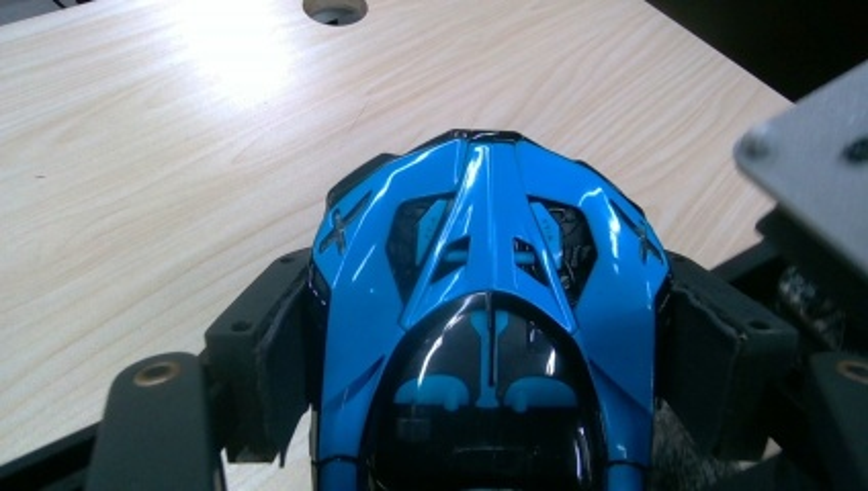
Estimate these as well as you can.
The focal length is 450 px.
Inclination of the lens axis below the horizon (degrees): 61°
